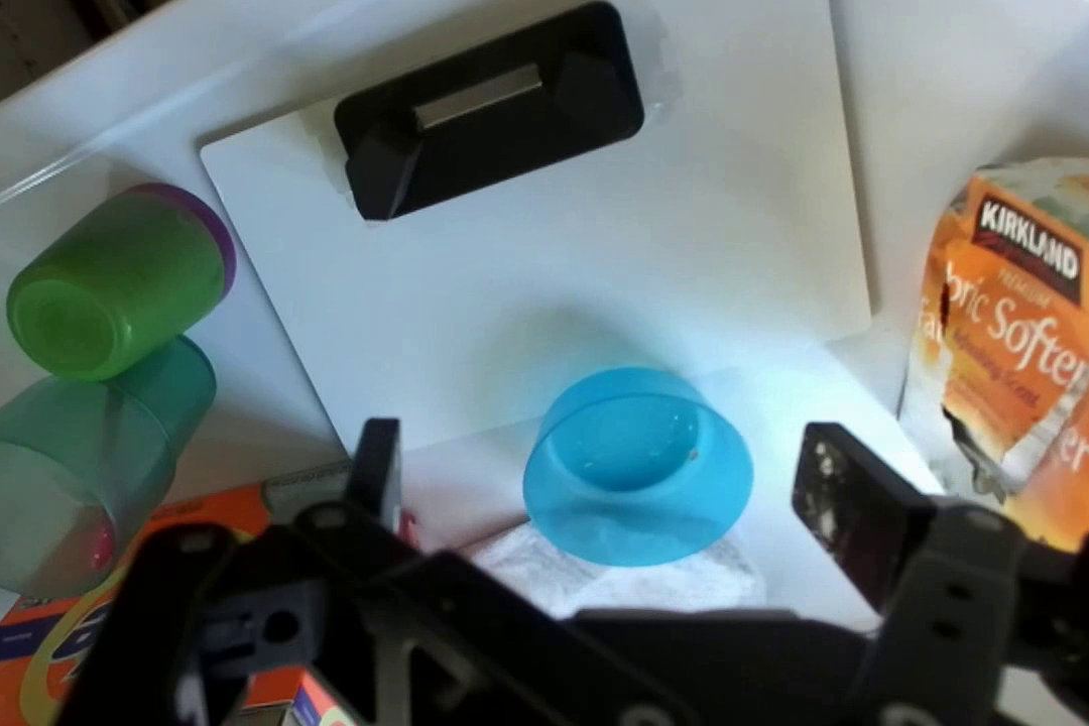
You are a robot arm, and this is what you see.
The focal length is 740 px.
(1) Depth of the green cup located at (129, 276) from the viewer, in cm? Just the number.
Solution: 32.5
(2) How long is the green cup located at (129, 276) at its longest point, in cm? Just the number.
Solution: 11.7
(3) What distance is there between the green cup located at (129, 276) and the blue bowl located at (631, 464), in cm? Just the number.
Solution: 28.9
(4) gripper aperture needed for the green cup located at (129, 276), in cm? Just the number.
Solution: 6.6
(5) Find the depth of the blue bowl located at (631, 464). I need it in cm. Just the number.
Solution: 43.8
